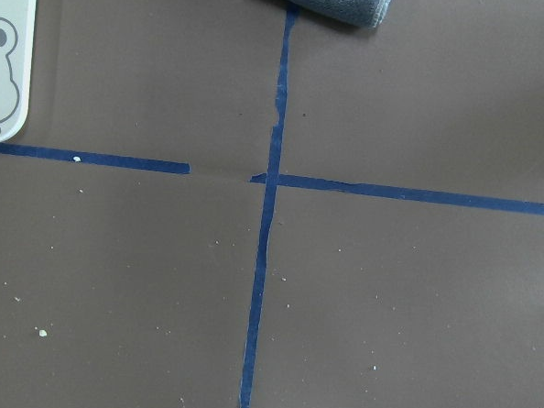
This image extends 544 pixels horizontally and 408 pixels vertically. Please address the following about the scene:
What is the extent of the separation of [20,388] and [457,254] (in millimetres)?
401

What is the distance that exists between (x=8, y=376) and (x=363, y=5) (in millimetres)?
439

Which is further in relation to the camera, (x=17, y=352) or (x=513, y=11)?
(x=17, y=352)

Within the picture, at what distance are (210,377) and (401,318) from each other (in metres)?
0.173

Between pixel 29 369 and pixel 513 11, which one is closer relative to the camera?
pixel 513 11

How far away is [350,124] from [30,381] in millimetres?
362

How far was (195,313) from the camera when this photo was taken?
36.8cm

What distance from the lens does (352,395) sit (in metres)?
0.366

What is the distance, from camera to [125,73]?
36.3 centimetres

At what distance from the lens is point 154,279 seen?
369 mm

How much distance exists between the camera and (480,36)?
0.353 metres

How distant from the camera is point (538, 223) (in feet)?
1.168

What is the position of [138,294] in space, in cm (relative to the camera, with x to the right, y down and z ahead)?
(-11.7, 7.9, 37.0)

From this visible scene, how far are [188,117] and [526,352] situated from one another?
349 millimetres

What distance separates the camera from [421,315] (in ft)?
1.188

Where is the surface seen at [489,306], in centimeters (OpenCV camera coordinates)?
(18.3, 8.7, 36.0)

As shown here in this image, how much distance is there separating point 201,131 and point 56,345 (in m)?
0.228

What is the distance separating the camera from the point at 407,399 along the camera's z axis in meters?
0.365

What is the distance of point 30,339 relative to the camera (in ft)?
1.227

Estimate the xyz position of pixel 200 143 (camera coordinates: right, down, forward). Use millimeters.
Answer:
(-62, -52, 363)
